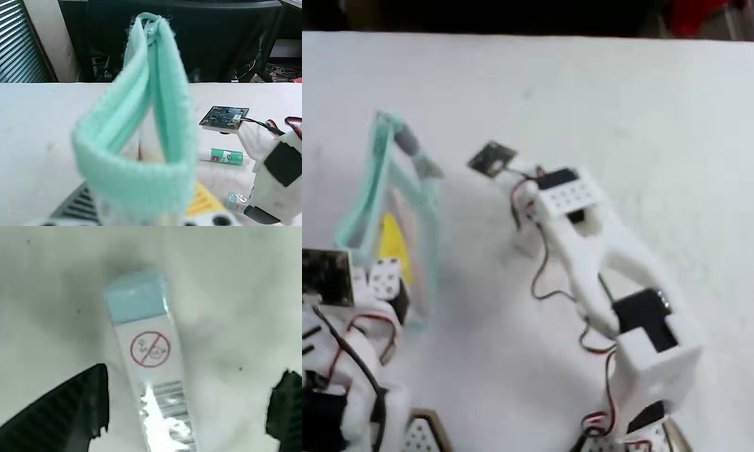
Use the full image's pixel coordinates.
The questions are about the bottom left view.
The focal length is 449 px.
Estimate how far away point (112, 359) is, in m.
0.132
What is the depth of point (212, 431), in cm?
14.1
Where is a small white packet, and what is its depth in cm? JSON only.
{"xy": [153, 376], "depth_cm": 11.8}
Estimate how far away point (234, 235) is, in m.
0.119
